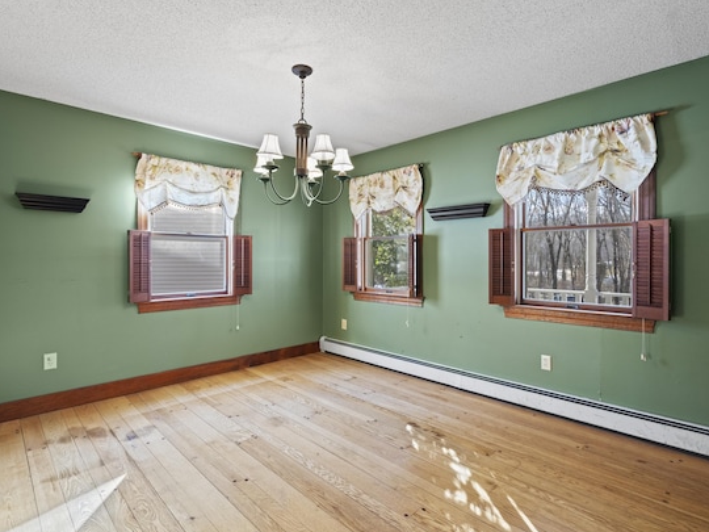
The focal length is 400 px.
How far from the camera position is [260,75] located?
110 inches

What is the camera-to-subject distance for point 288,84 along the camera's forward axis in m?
2.94

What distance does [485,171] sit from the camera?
3.71 meters

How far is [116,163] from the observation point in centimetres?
361

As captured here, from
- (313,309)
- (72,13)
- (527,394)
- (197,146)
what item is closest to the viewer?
(72,13)

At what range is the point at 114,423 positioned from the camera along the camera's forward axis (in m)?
3.05

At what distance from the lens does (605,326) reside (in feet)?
9.80

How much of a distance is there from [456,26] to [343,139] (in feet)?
7.26

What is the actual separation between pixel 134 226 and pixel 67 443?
188 centimetres

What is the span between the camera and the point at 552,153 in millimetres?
3218

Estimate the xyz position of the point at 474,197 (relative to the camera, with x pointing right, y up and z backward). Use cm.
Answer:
(114, 65, -377)

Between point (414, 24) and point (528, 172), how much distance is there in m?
1.71

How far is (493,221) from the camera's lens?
3.65m

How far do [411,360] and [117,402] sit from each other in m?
2.82

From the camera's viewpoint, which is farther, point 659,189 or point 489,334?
point 489,334

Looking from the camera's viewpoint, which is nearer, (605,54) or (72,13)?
(72,13)

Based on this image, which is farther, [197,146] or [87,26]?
[197,146]

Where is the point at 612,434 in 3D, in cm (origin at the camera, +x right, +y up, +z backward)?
(187, -122, -288)

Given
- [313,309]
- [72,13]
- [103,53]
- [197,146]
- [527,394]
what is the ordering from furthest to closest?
[313,309]
[197,146]
[527,394]
[103,53]
[72,13]

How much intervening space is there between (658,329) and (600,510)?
1.40m

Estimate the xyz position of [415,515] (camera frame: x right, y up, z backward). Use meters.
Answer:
(0.30, -1.25, -1.98)

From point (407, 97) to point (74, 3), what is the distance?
7.27 feet

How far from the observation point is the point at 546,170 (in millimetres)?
3255
